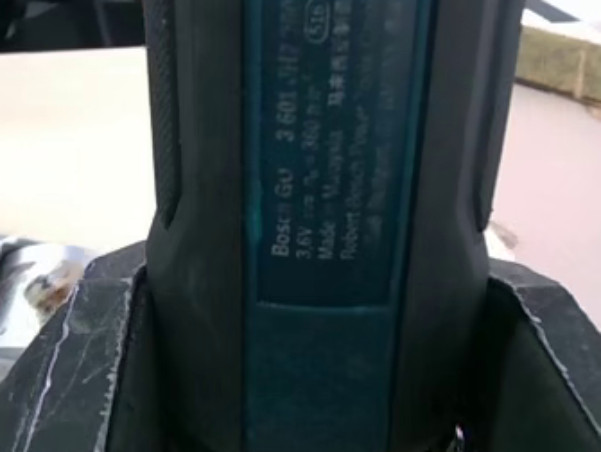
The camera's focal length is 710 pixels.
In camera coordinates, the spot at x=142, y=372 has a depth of 7.0 centimeters.
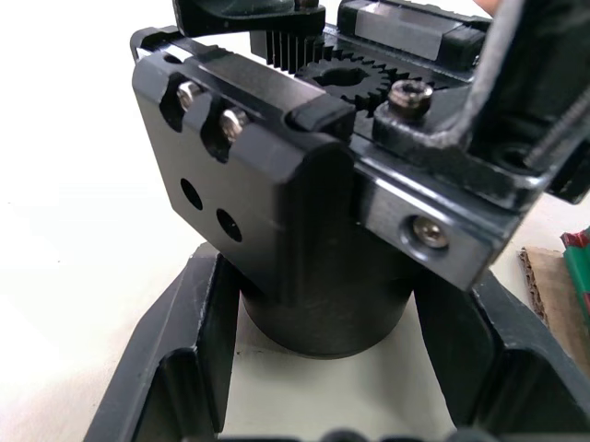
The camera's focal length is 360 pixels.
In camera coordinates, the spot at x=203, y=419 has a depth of 6.5 centimeters.
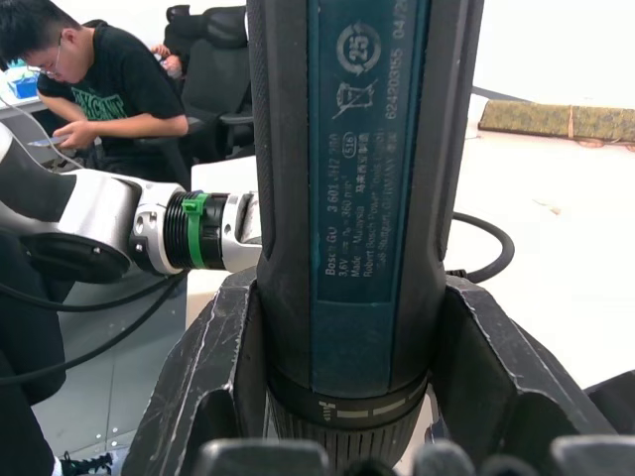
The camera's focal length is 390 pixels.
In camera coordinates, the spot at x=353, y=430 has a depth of 7.8 centimeters.
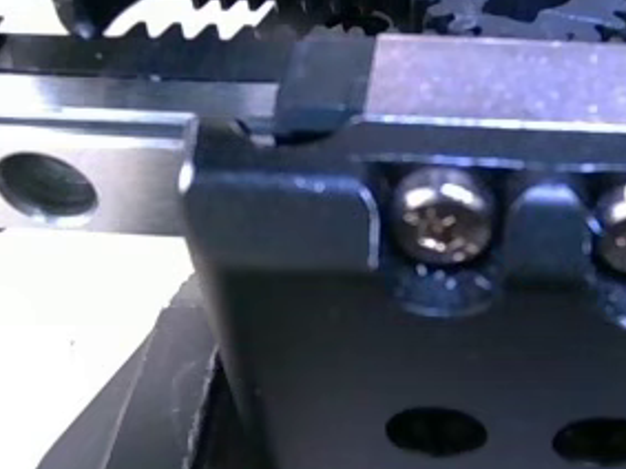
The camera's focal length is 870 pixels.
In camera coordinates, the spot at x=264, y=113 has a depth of 6.1 centimeters.
